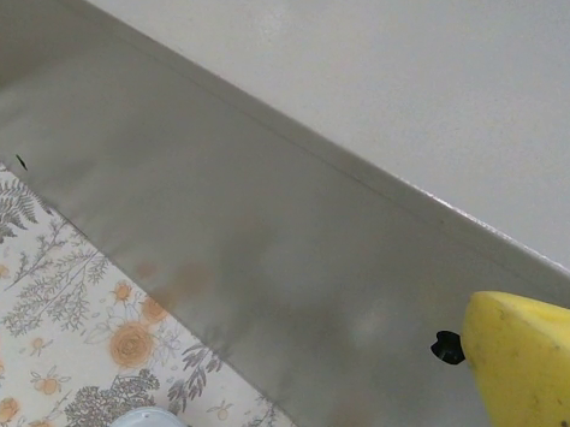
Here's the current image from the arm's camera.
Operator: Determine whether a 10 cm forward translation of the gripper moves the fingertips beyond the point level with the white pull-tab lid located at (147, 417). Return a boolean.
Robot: false
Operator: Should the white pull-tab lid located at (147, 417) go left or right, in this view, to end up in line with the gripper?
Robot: right
